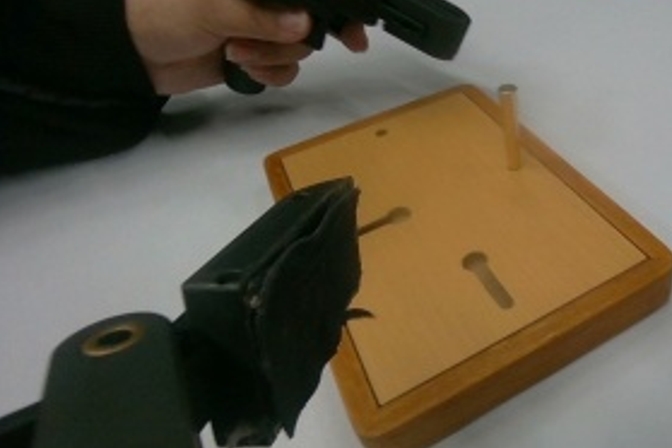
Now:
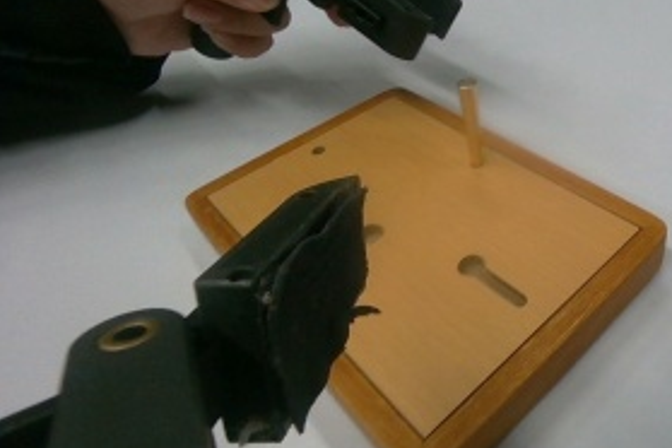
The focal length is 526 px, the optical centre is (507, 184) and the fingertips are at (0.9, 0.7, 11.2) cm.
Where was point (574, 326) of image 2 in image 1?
[549, 338]
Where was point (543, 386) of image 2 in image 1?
[520, 383]
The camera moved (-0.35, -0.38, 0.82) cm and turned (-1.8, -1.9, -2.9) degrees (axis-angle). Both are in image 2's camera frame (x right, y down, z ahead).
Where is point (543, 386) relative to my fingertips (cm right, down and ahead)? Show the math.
In image 1: (520, 383)
Lens distortion: small
Without the rotation = (520, 383) rotated by (1.8, 1.9, 2.9) degrees = (528, 365)
Parallax in y = 365 − 386 = -21 px
Pixels from centre = 365 − 184 = 181 px
Depth = (focal length × move down − pixels from centre × move ahead) / parallax = (526 × (-0.38) − 181 × 0.82) / (-21) = (-199.88 − 148.42) / (-21) = -348.3 / (-21) = 16.6 cm
Right of the camera = (x − centre x) × depth / focal length = (543 − 507) × 16.6 / 526 = 1.1 cm
Down from the camera = (y − centre y) × depth / focal length = (386 − 184) × 16.6 / 526 = 6.4 cm
From the fingertips = (right, down, depth) − fingertips = (1.1, 6.4, 16.6) − (0.9, 0.7, 11.2) = (0.2, 5.7, 5.4) cm
Is that point where the fingertips would close? no
